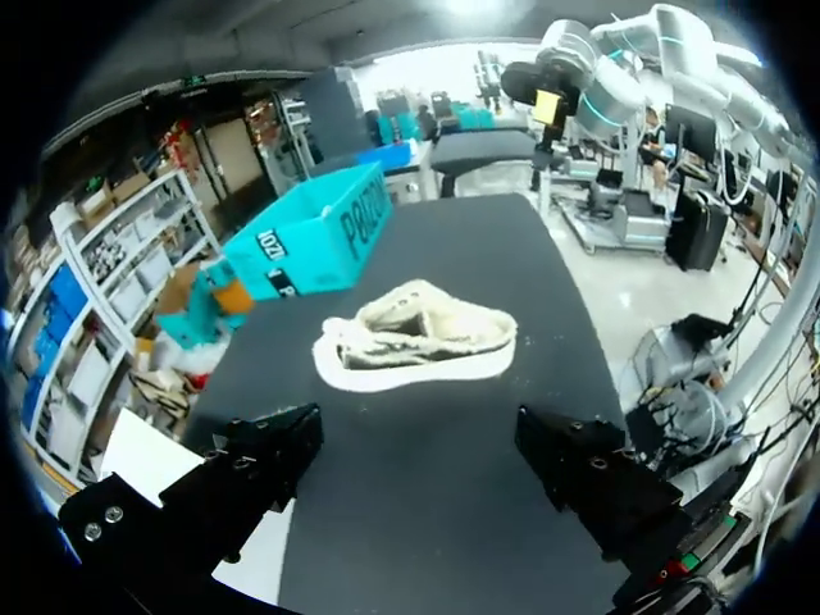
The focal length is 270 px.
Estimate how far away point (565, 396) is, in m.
0.28
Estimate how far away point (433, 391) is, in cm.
32.6
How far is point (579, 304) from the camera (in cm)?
37.2
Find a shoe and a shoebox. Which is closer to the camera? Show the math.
Shoe: pixel (360, 349), depth ≈ 31.0 cm
Shoebox: pixel (311, 242), depth ≈ 44.6 cm
Comparison: 31.0 < 44.6
Answer: shoe
